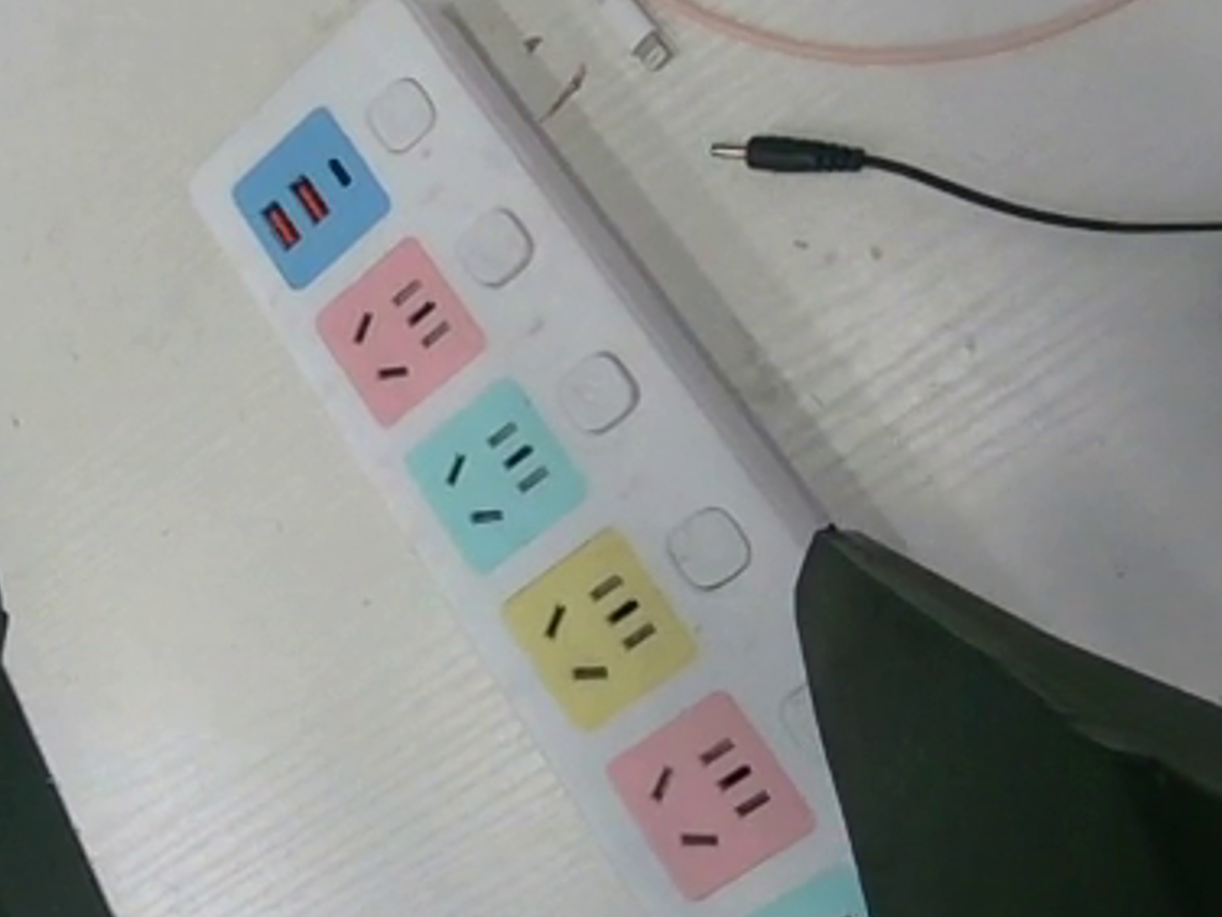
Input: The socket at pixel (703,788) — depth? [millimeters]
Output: 294 millimeters
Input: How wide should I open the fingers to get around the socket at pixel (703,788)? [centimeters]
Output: 3 centimeters
